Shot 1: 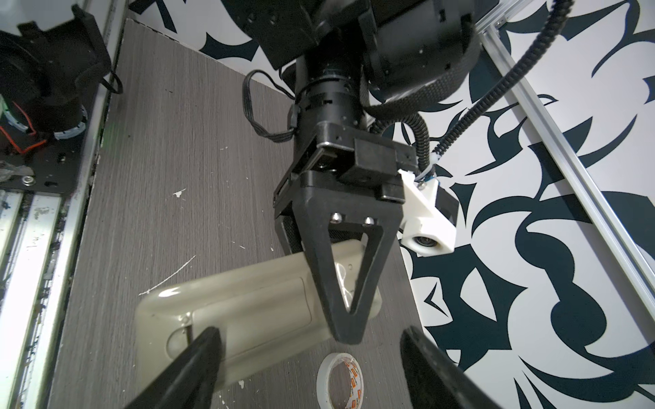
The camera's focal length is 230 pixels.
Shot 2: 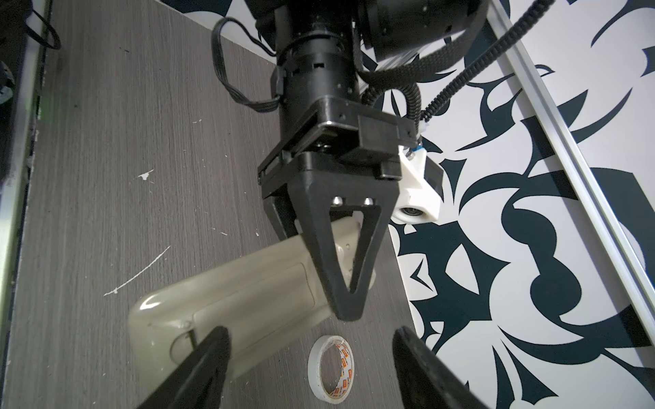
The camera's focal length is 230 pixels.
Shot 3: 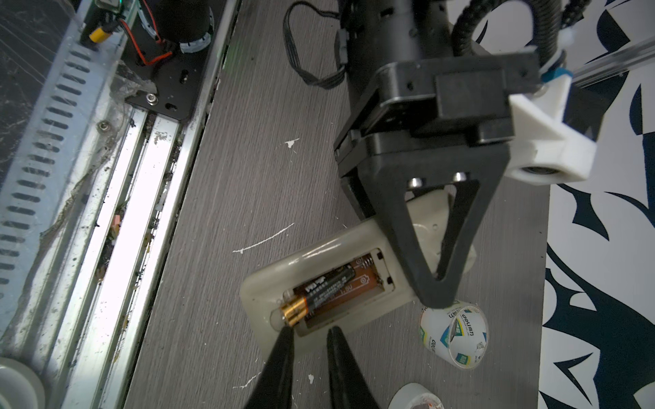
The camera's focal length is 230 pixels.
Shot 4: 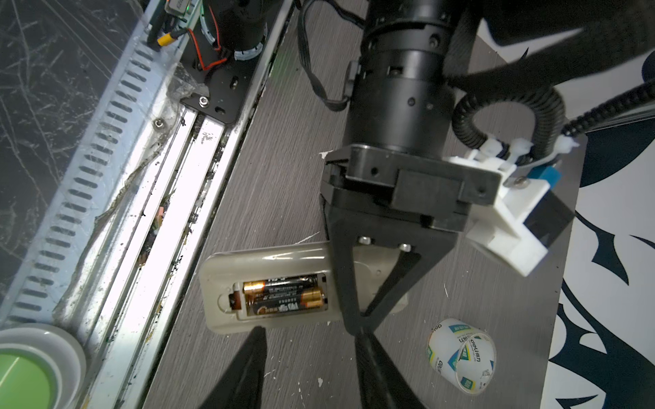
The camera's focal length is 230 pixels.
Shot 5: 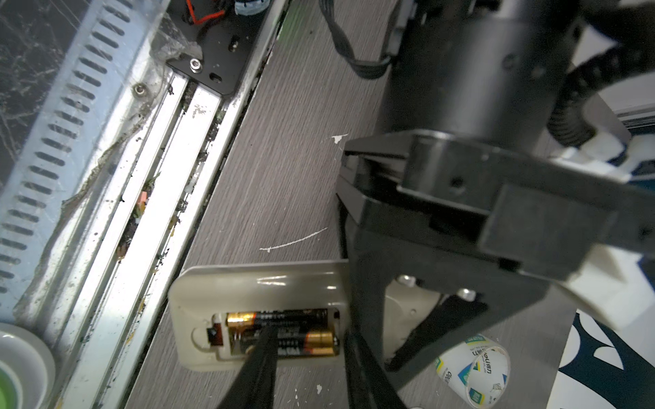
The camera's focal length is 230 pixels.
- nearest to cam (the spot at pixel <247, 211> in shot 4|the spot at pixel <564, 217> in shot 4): The spot at pixel <564, 217> in shot 4
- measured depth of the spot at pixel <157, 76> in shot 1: 0.420 m
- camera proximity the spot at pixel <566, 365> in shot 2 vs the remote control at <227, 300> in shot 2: The remote control at <227, 300> in shot 2
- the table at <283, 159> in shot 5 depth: 0.247 m
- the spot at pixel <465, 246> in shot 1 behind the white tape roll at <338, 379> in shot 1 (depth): 0.194 m
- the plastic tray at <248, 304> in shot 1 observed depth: 0.114 m
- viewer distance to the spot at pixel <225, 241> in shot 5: 0.232 m
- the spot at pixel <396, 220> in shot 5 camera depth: 0.068 m
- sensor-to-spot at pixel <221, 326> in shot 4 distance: 0.142 m
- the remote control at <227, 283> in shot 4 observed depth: 0.137 m
